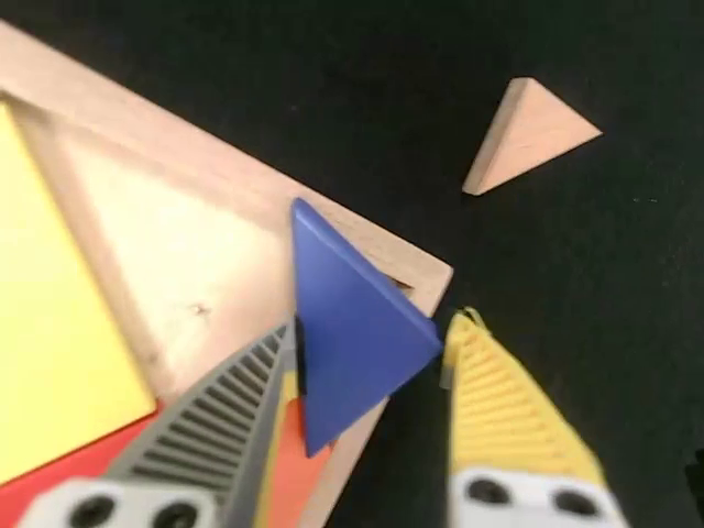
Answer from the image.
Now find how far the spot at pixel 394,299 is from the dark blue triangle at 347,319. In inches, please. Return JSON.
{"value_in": 0.5}
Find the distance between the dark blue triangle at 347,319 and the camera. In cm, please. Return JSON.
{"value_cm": 12.0}
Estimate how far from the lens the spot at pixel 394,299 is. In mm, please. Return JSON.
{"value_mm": 116}
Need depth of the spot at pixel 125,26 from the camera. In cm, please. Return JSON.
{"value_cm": 10.2}
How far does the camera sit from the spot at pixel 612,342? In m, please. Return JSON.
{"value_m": 0.200}
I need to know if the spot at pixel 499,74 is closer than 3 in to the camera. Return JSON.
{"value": false}
